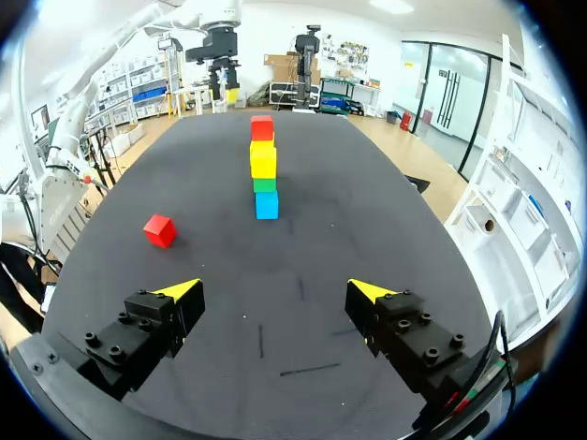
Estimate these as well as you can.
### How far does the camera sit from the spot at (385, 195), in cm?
34.5 cm

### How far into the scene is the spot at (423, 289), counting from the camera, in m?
0.207 m

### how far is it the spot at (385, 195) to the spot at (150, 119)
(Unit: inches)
199.7 in

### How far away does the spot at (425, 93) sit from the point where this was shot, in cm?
293.5 cm

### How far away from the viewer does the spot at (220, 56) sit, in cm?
29.4 cm

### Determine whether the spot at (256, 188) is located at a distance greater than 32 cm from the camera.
No

